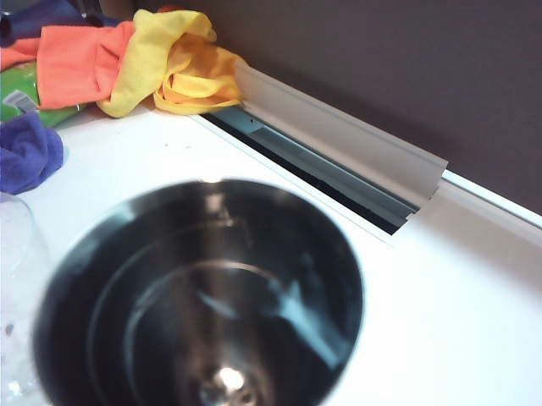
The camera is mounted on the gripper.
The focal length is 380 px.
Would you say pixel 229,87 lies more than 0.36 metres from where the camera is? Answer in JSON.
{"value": true}
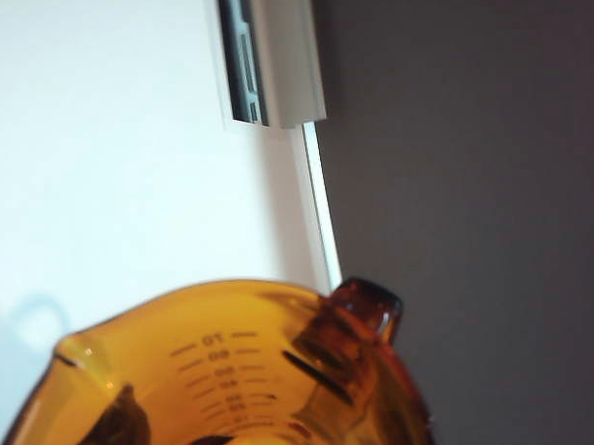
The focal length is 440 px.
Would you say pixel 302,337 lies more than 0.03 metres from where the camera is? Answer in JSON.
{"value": true}
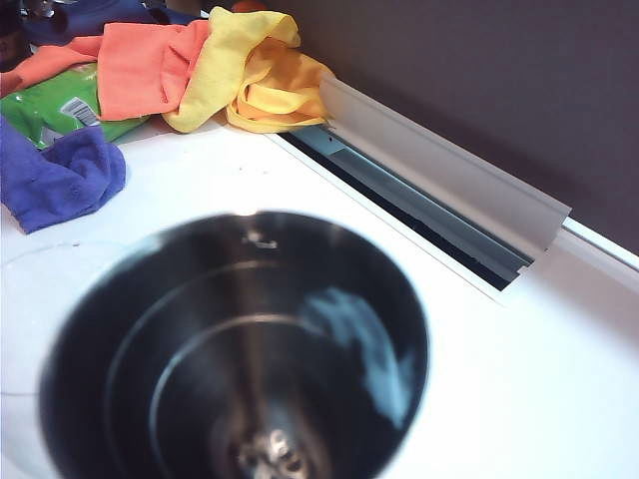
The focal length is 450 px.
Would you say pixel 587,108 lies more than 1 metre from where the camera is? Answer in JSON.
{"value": false}
